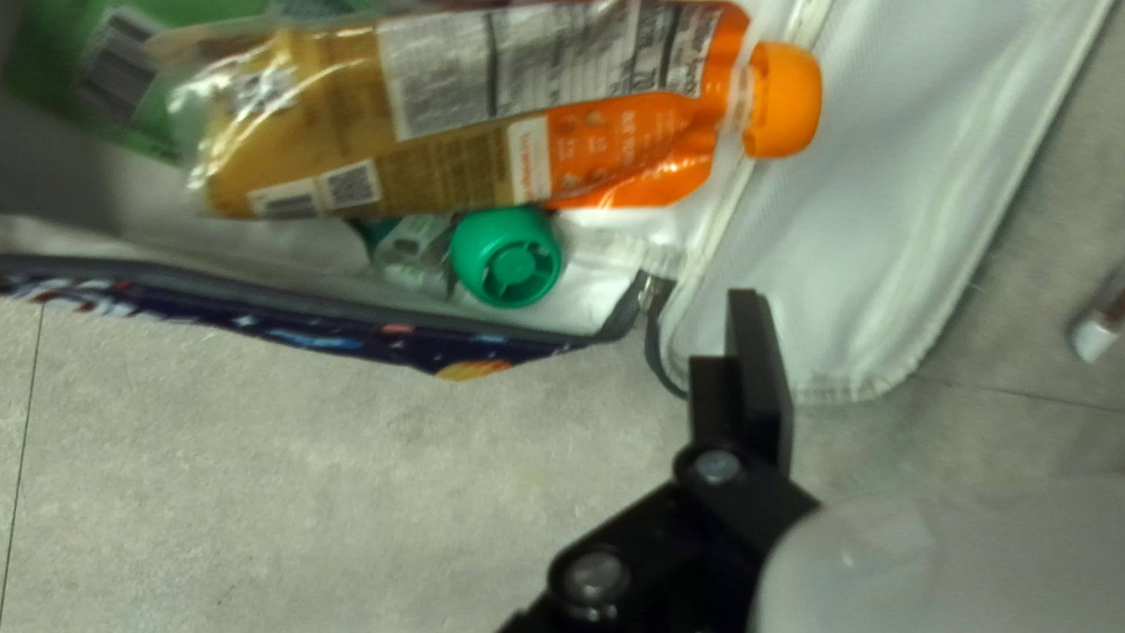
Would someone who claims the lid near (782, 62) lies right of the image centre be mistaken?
no
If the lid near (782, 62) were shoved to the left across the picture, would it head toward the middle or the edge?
the middle
